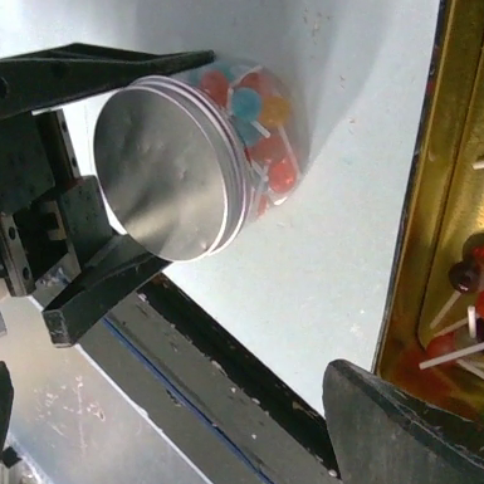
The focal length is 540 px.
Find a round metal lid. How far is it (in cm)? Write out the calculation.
Pixel: (157, 160)
Opposite edges: (154, 91), (169, 259)
Size in pixels = sqrt((169 - 154)^2 + (259 - 91)^2) = 169 px
True size: about 7.5 cm
Depth = focal length * true size / size in pixels = 540 * 7.5 / 169 = 24.0 cm
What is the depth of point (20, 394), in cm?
69.2
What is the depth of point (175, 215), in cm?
24.3
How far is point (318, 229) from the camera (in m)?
0.275
